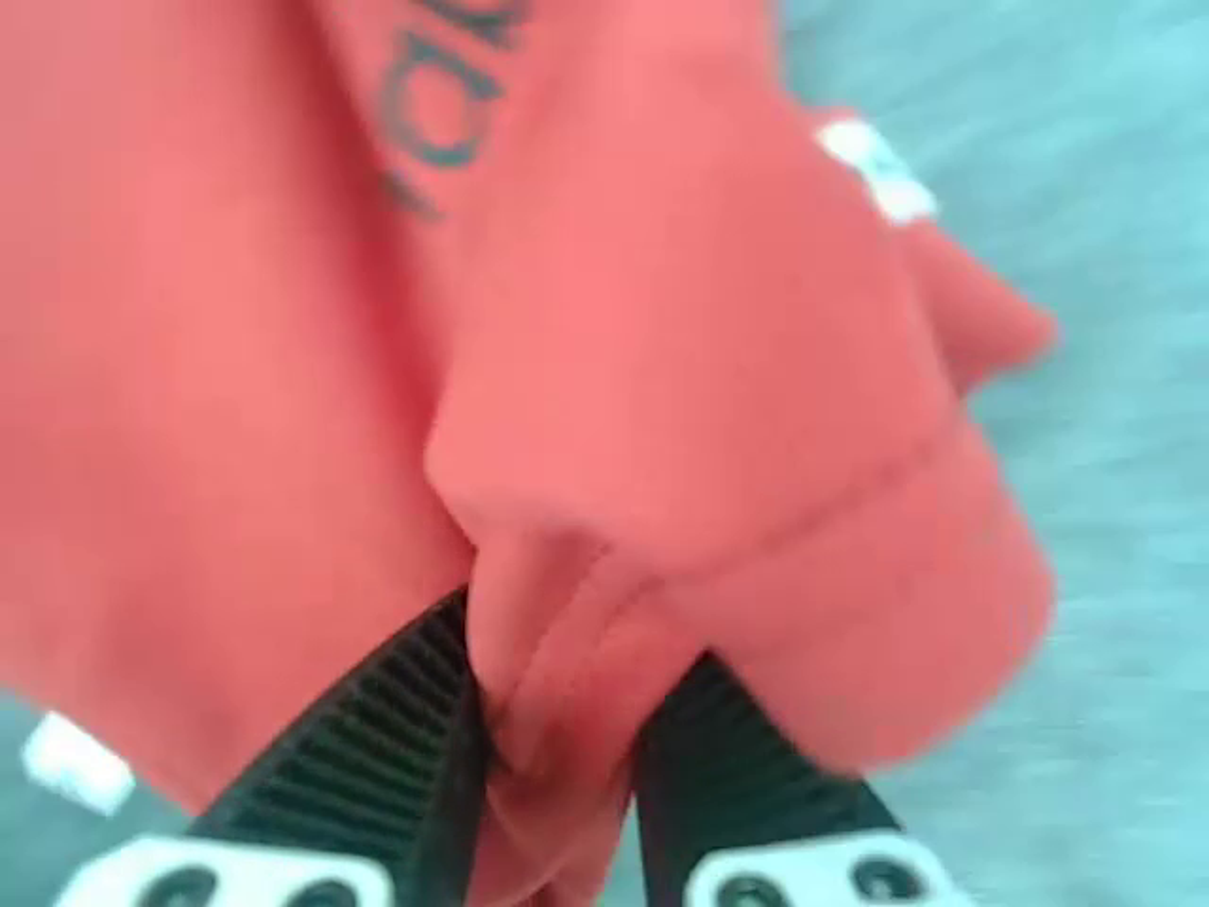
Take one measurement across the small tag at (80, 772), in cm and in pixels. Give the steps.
True size ≈ 2.0 cm
Edge pixels: (31, 737), (122, 802)
Size in pixels = sqrt((122 - 31)^2 + (802 - 737)^2) = 112 px
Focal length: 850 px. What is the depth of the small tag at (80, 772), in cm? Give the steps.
Depth = focal length * true size / size in pixels = 850 * 2.0 / 112 = 15.2 cm
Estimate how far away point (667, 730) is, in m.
0.10
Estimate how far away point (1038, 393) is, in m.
0.16
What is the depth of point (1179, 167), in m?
0.15
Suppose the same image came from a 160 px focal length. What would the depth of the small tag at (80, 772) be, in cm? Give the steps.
Depth = focal length * true size / size in pixels = 160 * 2.0 / 112 = 2.9 cm
